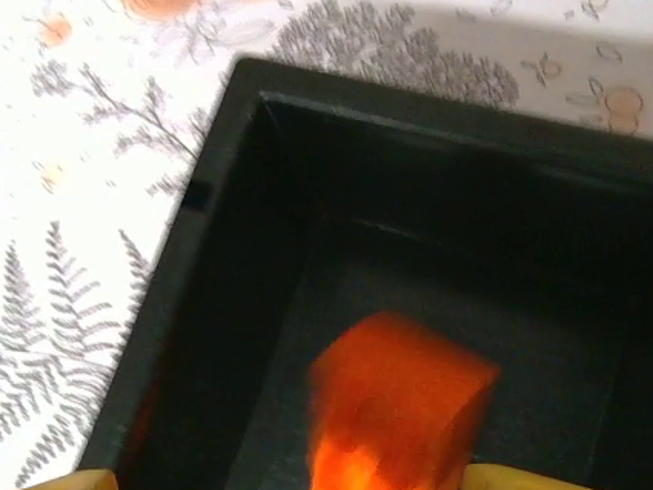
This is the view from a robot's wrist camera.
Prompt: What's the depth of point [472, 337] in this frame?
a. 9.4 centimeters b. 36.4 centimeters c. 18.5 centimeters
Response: c. 18.5 centimeters

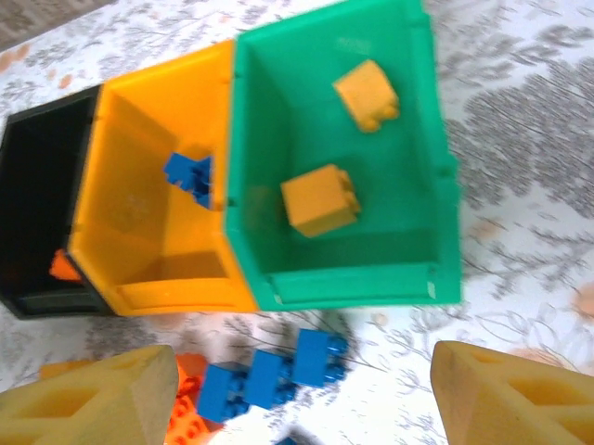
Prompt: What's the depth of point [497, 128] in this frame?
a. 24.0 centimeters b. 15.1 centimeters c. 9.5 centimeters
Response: a. 24.0 centimeters

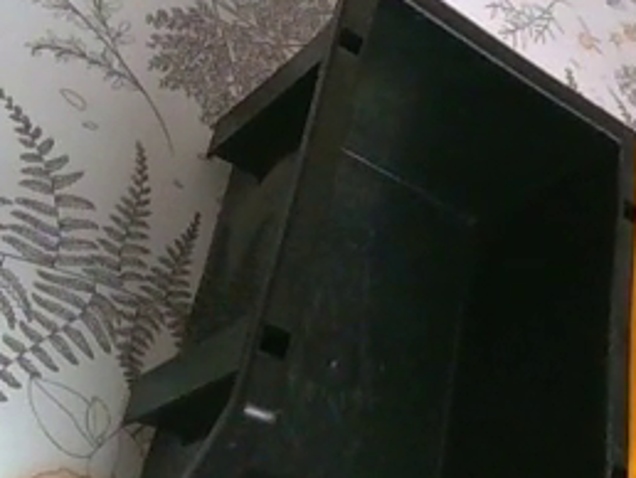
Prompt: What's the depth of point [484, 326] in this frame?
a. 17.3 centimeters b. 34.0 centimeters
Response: b. 34.0 centimeters

